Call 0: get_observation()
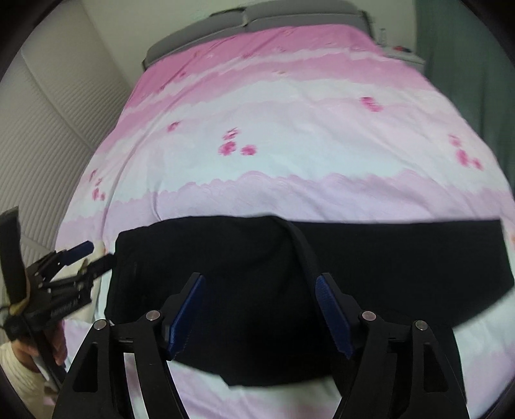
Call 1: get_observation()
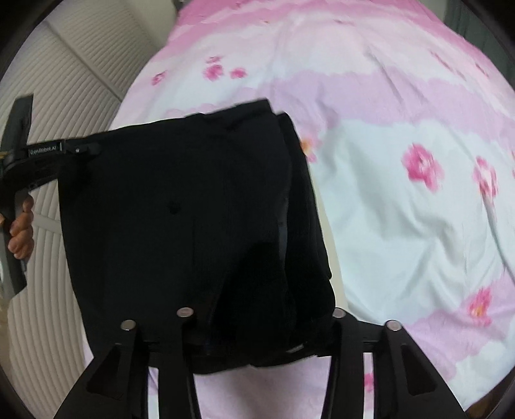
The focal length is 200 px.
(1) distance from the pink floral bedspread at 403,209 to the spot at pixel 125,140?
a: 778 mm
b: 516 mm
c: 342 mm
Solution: c
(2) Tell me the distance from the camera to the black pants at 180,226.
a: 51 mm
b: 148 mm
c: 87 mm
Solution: b
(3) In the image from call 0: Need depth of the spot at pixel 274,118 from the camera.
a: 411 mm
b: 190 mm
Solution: a
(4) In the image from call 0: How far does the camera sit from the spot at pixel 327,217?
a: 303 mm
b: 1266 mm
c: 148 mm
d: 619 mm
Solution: a
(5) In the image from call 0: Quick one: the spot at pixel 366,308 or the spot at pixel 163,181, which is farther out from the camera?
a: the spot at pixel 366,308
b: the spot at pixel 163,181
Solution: b
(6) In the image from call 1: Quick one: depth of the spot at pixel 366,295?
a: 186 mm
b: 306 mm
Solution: a
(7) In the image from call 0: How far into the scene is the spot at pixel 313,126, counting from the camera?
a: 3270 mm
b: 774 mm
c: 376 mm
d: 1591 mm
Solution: c
